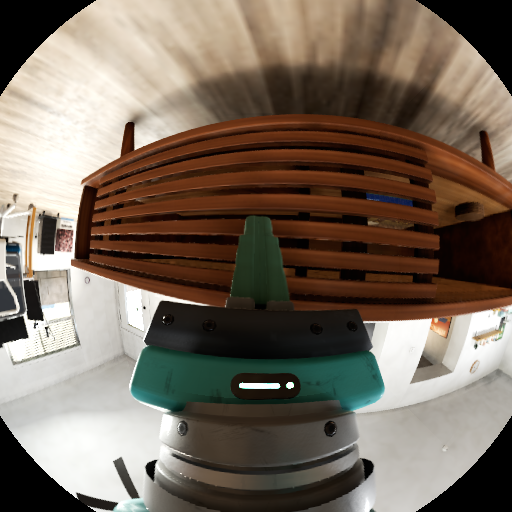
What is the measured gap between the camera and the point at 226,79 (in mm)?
246

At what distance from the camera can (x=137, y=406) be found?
1.638m

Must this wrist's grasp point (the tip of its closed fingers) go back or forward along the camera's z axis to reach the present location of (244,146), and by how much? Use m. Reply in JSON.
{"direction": "forward", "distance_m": 0.038}

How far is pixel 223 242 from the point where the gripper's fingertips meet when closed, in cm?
58.7

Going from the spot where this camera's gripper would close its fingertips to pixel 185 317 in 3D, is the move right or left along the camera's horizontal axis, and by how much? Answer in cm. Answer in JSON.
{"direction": "left", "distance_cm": 2.6}

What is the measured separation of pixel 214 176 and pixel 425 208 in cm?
27.3

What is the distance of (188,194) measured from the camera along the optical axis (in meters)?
0.476

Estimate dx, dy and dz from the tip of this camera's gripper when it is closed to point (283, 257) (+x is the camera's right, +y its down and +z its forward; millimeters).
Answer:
(27, 31, 20)

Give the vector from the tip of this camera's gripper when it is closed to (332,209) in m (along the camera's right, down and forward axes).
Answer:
(0.078, -0.019, 0.007)

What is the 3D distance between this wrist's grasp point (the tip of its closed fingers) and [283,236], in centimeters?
3.5

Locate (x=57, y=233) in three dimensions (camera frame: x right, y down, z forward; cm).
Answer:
(-289.1, -32.8, 148.6)

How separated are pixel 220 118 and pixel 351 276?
483 millimetres

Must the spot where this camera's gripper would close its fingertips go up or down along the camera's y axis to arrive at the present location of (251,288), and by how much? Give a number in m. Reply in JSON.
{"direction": "down", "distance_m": 0.045}

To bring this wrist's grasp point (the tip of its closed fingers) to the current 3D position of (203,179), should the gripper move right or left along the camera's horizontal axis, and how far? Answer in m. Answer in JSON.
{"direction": "left", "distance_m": 0.068}

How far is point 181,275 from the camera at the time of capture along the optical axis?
21.5 centimetres

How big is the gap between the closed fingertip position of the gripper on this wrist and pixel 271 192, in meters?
0.306

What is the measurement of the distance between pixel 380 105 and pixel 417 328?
2721mm

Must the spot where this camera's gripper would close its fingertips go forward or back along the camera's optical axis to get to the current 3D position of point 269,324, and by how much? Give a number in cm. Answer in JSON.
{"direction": "back", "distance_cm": 10.7}

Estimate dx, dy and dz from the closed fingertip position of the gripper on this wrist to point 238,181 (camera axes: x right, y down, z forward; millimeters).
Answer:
(-22, -57, 33)

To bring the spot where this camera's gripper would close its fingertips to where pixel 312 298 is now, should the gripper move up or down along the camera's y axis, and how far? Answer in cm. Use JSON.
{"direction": "down", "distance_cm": 7.3}
